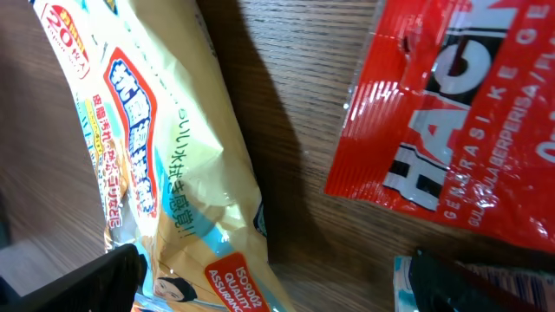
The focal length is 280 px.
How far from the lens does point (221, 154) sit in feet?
0.36

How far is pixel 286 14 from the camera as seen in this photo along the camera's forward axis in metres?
0.11

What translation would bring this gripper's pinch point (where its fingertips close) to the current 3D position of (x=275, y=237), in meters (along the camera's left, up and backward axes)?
(0.000, -0.009, -0.055)

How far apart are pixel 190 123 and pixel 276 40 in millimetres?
50

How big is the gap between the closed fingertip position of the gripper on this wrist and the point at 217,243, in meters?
0.03

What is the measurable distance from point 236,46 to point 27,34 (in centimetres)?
20.6

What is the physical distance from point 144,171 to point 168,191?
0.94 inches

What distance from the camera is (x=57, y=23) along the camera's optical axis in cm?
15.4

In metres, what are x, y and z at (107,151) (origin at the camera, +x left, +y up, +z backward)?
(0.093, 0.002, -0.155)

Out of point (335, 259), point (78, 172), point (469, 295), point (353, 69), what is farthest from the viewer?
point (78, 172)

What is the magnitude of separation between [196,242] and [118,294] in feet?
0.12

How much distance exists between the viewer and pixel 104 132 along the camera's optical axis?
152 mm

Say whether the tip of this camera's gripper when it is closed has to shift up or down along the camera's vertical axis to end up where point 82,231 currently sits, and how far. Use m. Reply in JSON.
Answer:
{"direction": "down", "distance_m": 0.040}

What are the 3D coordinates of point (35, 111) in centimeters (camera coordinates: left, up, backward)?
(21.6, 4.0, -25.2)

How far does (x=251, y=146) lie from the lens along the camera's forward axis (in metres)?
0.14

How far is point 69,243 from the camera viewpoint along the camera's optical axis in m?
0.30

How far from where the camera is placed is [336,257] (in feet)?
0.44

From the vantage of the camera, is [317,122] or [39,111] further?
[39,111]

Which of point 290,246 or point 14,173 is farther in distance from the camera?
point 14,173

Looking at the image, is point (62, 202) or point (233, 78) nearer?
point (233, 78)

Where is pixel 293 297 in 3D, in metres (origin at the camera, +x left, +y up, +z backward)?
(-0.010, -0.079, -0.156)

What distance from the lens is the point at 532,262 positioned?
0.10 m

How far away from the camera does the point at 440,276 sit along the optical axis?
0.08 metres

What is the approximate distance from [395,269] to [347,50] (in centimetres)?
8.7

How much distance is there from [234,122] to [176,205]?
0.04 metres

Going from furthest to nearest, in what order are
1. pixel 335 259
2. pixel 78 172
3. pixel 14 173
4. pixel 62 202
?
pixel 14 173 → pixel 62 202 → pixel 78 172 → pixel 335 259

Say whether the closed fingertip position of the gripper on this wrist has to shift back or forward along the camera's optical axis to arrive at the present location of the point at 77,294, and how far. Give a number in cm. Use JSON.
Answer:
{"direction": "back", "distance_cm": 2.9}
